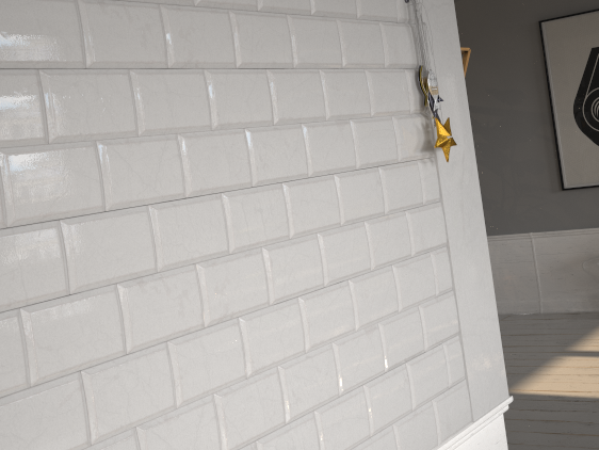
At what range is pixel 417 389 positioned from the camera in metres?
2.33

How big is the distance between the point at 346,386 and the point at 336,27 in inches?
32.1

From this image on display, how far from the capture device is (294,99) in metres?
2.02

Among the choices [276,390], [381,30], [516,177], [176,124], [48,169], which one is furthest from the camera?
[516,177]

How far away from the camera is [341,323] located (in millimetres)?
2098

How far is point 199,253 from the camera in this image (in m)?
1.76

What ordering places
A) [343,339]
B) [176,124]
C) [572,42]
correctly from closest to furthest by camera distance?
[176,124]
[343,339]
[572,42]

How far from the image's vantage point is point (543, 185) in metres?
6.81

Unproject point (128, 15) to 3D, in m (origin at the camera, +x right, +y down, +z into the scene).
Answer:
(-0.30, -0.37, 1.66)

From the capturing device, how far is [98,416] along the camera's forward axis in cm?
155

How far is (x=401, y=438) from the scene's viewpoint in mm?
2254

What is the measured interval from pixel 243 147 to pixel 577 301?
5.38 m

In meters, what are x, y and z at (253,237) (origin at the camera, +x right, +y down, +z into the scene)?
(-0.09, 0.02, 1.88)

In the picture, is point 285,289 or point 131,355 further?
point 285,289

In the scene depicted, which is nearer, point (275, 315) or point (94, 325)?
point (94, 325)

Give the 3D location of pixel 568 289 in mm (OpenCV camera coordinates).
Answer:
(1960, 472, 6806)

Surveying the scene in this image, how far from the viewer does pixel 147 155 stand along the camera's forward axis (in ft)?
5.48

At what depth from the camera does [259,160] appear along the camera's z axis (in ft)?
6.27

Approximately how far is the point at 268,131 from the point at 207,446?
24.7 inches

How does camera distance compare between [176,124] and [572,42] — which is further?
[572,42]

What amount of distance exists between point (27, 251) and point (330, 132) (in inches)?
33.4

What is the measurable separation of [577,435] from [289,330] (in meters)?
2.61

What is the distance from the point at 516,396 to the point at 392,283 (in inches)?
113
